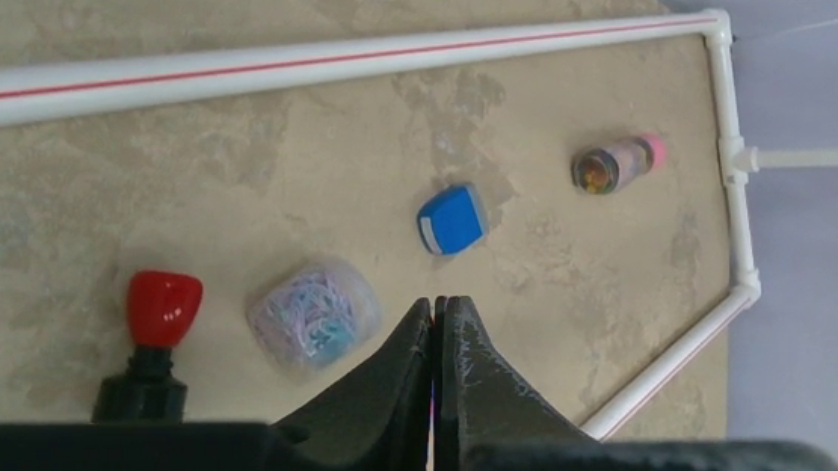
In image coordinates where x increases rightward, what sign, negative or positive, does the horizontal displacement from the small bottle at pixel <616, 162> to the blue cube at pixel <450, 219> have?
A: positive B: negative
B
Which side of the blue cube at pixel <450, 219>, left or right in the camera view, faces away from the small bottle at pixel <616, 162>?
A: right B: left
B
